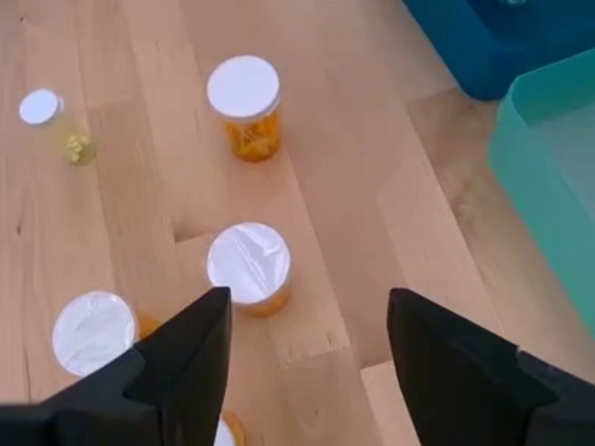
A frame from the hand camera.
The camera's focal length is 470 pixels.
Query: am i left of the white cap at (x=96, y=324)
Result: nope
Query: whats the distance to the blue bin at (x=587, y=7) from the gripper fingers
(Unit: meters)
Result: approx. 0.396 m
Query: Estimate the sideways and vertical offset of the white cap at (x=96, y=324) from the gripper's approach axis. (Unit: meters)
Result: left: 0.103 m, down: 0.076 m
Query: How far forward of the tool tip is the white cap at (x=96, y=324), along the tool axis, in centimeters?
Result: approx. 11.8 cm
